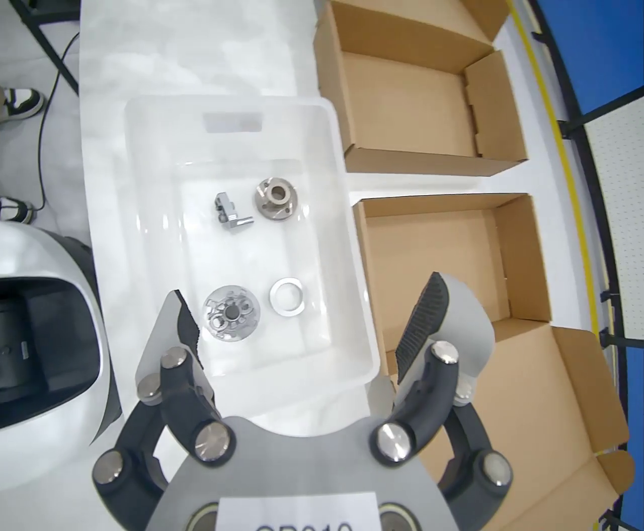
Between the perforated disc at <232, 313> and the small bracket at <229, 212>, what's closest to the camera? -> the perforated disc
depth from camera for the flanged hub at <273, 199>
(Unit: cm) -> 30.1cm
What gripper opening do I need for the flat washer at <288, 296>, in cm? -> 4.3cm
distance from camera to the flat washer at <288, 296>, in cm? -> 31.8cm
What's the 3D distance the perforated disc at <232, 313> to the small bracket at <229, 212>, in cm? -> 11.9cm
